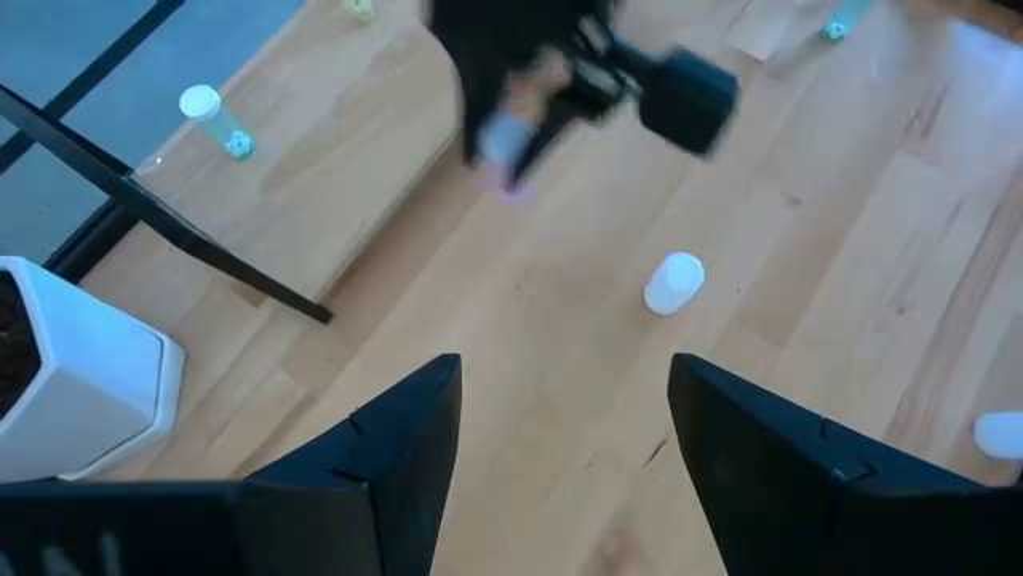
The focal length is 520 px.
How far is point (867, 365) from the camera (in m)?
0.412
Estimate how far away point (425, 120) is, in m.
0.435
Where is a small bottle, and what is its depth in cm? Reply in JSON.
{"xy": [200, 103], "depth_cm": 37.1}
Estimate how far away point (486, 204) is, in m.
0.461
